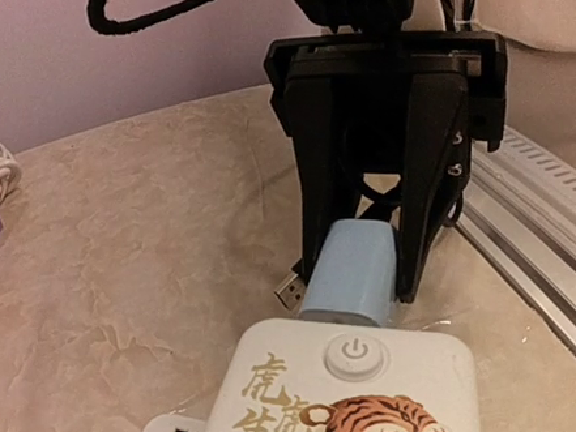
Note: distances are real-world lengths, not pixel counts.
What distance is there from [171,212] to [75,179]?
151mm

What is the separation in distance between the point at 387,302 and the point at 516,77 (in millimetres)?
487

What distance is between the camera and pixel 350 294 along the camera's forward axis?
132 millimetres

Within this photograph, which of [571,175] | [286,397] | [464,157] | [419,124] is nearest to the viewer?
[286,397]

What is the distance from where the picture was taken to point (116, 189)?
0.382 metres

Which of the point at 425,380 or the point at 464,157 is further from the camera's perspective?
the point at 464,157

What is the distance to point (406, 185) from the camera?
0.152m

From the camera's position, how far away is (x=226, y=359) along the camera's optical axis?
215mm

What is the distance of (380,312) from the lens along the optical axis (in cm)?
13.0

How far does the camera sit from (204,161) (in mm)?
403

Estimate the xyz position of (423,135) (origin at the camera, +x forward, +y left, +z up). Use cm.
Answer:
(15.4, -4.7, 2.9)

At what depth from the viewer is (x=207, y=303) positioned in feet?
0.818

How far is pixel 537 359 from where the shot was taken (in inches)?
7.26

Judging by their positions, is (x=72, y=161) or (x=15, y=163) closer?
(x=15, y=163)

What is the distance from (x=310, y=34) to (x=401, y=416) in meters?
0.619

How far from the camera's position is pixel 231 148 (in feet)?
1.375

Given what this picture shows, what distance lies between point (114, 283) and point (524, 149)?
0.330 meters

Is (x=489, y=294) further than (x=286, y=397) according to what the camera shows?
Yes

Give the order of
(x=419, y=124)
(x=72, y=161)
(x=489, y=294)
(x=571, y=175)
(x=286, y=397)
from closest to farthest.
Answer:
1. (x=286, y=397)
2. (x=419, y=124)
3. (x=489, y=294)
4. (x=571, y=175)
5. (x=72, y=161)

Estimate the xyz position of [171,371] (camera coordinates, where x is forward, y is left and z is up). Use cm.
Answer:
(21.2, 5.8, -7.5)

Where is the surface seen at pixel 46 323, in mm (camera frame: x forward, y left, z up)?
(252, 149, -62)

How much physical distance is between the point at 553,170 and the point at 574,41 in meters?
0.406

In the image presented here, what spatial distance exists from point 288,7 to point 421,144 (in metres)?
0.518
